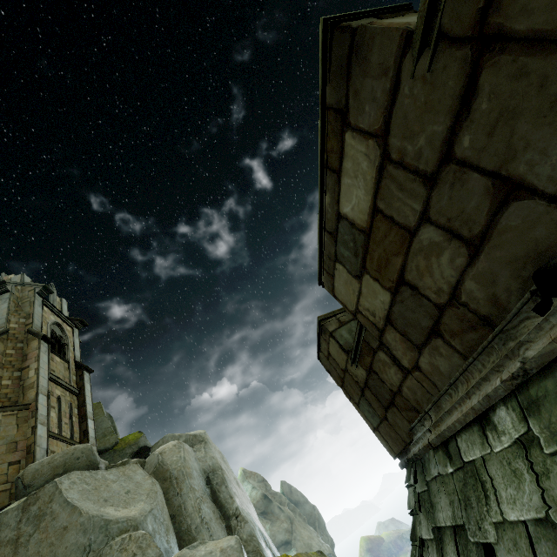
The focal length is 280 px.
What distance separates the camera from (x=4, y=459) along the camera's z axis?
1162 cm

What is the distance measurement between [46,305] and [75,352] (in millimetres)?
3885

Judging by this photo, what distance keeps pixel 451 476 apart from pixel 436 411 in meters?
0.51

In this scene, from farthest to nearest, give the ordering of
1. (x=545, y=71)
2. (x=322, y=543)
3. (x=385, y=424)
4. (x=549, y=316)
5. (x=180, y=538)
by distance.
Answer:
(x=322, y=543) → (x=180, y=538) → (x=385, y=424) → (x=549, y=316) → (x=545, y=71)

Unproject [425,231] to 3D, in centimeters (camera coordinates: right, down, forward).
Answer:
(98, -32, 186)

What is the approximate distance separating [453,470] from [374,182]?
90.0 inches

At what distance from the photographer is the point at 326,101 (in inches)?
83.8

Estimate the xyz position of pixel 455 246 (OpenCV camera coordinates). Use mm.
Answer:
(1084, -194, 1704)

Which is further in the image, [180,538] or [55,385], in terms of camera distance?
[55,385]

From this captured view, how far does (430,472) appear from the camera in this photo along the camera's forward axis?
256 centimetres

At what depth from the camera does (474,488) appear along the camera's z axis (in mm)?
1872

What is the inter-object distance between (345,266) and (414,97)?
169 cm

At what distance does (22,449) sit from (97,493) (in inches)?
200

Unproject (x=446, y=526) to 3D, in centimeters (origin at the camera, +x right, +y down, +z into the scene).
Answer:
(137, 203, 229)

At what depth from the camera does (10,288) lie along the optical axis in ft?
59.7

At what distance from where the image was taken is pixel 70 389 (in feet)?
57.7

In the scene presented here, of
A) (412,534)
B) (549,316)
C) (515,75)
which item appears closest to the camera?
(515,75)

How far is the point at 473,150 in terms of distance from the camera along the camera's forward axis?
1.38m

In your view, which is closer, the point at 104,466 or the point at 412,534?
the point at 412,534

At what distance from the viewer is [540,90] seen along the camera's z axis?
109 centimetres

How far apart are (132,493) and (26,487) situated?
3900 millimetres

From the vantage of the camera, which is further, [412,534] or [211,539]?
[211,539]

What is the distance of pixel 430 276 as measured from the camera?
1.98 metres
